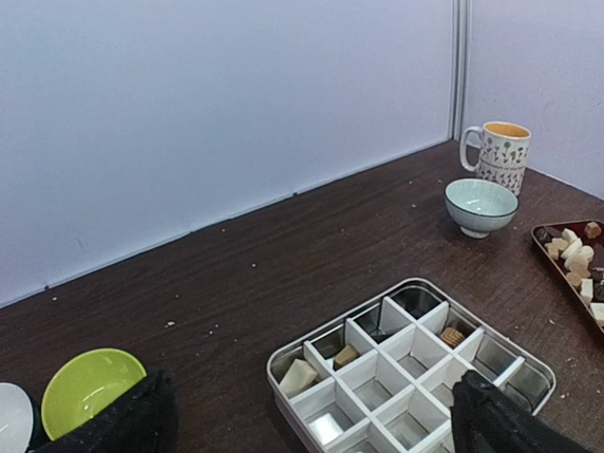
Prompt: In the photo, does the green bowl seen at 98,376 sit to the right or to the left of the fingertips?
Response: left

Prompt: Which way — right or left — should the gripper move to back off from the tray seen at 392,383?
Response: left

